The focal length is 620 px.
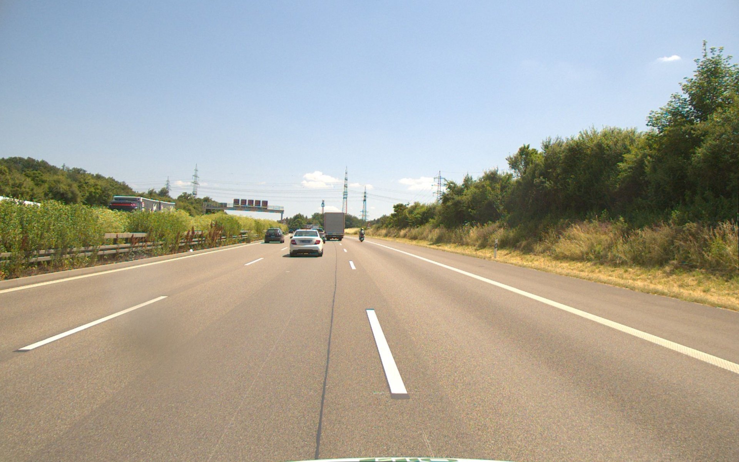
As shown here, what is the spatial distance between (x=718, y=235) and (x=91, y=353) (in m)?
18.2

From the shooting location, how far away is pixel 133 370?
6733 mm

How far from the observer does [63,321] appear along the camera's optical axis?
399 inches

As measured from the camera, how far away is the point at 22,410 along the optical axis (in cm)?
525

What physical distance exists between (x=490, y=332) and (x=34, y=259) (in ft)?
43.2

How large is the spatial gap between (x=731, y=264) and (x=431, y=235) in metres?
56.6

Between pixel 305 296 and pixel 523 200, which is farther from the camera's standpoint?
pixel 523 200

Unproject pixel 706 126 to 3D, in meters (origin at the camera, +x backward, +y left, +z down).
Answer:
(-24.70, -13.17, -3.83)

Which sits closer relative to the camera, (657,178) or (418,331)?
(418,331)

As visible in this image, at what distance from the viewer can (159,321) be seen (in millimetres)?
10200

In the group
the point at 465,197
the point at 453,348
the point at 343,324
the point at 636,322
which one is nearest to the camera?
the point at 453,348

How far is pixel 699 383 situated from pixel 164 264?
2316 cm

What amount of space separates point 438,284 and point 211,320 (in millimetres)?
8844

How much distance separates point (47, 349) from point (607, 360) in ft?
22.8

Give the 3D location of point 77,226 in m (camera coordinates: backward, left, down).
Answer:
(-20.43, 9.79, -0.04)

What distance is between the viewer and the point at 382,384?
6.22 metres

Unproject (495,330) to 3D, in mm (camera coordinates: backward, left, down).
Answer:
(-9747, -1882, 1537)

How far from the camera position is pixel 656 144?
29.2m

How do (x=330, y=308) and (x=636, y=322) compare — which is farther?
(x=330, y=308)

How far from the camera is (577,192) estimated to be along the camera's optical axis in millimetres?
37041

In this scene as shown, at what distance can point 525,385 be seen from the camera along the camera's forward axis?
6190 millimetres

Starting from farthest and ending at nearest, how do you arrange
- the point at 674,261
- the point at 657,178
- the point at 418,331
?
1. the point at 657,178
2. the point at 674,261
3. the point at 418,331

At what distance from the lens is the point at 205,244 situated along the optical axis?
39.2 meters
